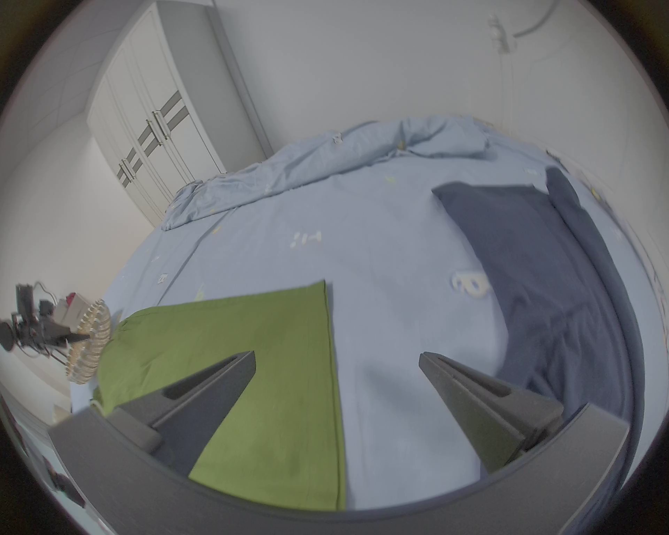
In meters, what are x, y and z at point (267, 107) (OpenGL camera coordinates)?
(-0.500, 1.200, -1.029)

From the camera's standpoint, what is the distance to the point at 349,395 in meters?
0.122

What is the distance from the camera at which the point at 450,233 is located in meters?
0.202

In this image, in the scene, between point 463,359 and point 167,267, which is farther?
point 167,267

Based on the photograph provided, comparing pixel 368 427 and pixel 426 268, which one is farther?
pixel 426 268

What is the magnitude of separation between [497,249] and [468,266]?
0.119 feet

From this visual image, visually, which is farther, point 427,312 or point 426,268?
point 426,268

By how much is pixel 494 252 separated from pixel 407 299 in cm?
10.6

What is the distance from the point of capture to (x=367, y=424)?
0.105m

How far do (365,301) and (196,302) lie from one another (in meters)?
0.258

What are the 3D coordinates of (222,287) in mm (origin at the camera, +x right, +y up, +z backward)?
(-170, -31, -248)

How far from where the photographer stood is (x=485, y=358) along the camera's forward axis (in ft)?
0.351

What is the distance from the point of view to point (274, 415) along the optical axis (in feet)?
0.383

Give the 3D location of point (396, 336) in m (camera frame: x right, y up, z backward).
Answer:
(0.053, -0.059, -0.143)

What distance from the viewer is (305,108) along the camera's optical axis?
1.019 metres

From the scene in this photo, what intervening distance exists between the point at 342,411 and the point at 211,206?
689 mm

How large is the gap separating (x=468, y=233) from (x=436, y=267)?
0.063 meters

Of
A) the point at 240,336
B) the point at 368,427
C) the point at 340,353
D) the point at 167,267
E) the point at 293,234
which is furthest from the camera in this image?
the point at 167,267

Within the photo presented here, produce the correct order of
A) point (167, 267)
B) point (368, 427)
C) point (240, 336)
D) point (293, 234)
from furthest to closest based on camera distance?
point (167, 267) → point (293, 234) → point (240, 336) → point (368, 427)

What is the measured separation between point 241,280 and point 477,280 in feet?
0.966

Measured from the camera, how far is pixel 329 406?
117 mm

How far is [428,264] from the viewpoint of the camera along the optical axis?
0.593 feet

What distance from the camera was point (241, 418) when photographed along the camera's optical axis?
0.394ft
